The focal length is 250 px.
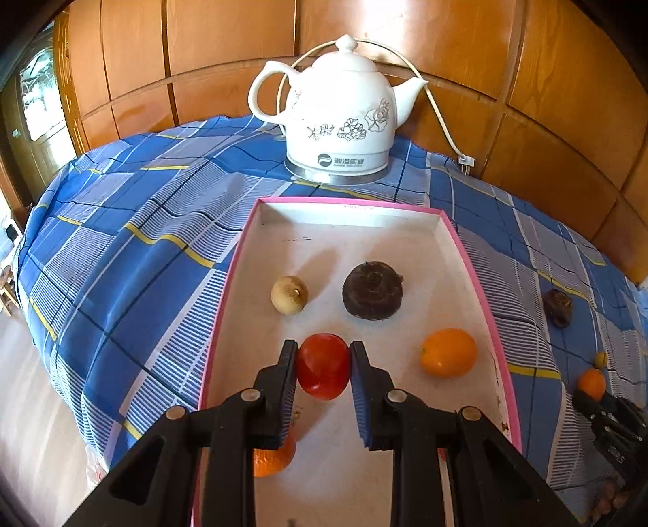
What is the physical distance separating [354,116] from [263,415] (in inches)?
11.20

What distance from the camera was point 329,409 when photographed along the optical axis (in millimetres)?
140

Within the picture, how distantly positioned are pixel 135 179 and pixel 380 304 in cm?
45.7

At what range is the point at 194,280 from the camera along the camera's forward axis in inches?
7.78

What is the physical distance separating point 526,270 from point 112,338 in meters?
0.43

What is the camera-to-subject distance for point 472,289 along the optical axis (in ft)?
0.57

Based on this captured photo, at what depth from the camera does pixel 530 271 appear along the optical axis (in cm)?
23.4

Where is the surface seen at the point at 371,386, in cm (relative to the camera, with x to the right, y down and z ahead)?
(1.8, 3.8, 8.6)

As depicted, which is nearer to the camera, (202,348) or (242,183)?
(202,348)

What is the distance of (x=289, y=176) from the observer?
0.31 meters

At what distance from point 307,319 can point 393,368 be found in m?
0.07

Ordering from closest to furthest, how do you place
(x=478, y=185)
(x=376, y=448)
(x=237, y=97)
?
(x=376, y=448) < (x=478, y=185) < (x=237, y=97)

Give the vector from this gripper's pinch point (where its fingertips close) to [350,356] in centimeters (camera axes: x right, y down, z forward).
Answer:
(1.4, 0.0, -1.7)

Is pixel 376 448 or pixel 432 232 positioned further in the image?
pixel 432 232

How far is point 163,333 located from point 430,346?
0.19 meters

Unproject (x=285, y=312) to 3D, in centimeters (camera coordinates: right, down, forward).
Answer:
(-2.5, 2.0, 16.9)

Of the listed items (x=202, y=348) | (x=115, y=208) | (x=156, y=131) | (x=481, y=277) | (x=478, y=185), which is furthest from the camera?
(x=156, y=131)

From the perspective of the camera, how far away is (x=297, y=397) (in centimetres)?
14.4

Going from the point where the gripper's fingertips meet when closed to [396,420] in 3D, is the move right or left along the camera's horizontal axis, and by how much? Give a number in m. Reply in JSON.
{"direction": "right", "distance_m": 0.025}

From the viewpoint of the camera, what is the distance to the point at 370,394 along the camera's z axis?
0.08 m

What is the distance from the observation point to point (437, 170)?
353mm

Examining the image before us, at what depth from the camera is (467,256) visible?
19.1 centimetres

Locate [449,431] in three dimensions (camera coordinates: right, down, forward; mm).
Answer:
(41, 48, 62)

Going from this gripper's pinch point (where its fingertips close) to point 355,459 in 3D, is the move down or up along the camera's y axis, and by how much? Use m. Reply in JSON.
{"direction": "down", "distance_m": 0.070}

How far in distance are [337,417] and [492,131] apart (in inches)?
19.92

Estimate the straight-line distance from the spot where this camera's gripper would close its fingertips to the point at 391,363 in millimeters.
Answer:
59

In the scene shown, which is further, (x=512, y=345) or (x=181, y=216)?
(x=181, y=216)
